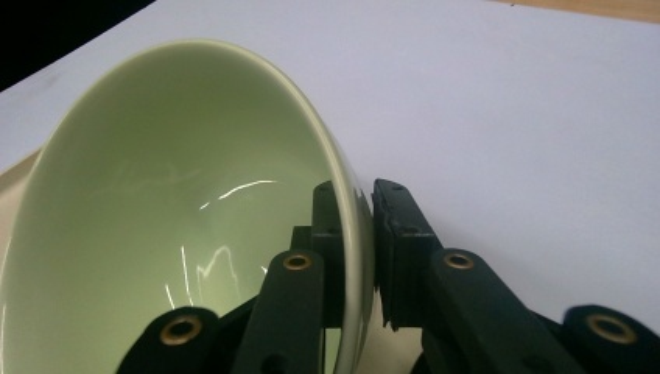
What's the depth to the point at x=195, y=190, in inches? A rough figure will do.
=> Depth: 7 in.
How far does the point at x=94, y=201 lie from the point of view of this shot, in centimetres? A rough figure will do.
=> About 16 cm from the camera.
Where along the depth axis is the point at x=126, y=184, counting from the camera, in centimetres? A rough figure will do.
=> It's roughly 17 cm from the lens.
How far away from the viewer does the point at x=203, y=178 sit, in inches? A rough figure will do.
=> Around 7 in.
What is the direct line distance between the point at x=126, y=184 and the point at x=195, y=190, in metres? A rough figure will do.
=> It's about 0.03 m.
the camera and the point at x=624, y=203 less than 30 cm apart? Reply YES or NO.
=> YES
